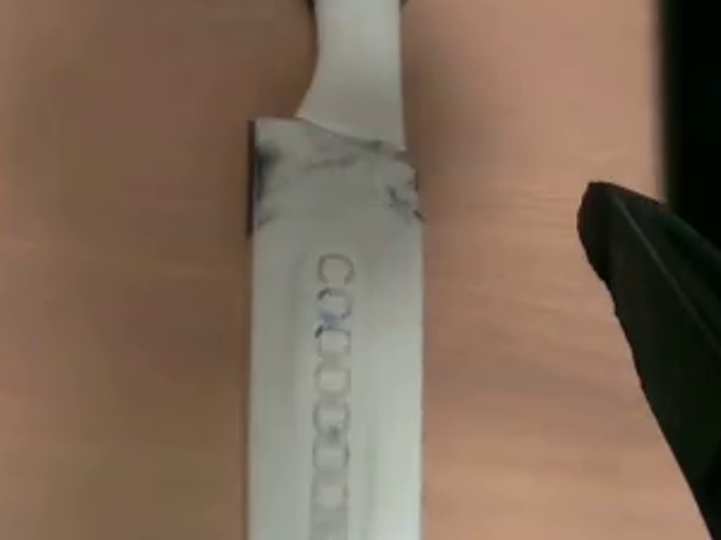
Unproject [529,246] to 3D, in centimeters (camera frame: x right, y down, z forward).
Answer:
(4.7, -0.7, 23.3)

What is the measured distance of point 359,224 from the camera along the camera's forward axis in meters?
0.21

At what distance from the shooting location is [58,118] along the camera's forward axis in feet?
0.71

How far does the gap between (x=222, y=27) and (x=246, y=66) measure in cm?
1.5

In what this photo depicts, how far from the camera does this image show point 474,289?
0.23 meters

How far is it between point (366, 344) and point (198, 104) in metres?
0.09

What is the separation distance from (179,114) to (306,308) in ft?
0.23

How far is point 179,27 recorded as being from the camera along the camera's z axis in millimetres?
228

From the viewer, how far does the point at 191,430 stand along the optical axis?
207 millimetres

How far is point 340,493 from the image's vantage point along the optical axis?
19.9cm

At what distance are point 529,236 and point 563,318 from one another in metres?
0.03

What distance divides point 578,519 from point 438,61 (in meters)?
0.13

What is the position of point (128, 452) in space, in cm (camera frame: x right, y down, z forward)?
(-6.2, 4.9, 20.3)

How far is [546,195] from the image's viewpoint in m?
0.24

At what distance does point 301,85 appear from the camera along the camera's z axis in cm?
23.0

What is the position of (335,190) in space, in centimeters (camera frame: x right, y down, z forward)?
(-0.7, -2.1, 21.0)

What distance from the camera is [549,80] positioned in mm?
245

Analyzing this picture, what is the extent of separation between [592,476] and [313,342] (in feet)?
0.28
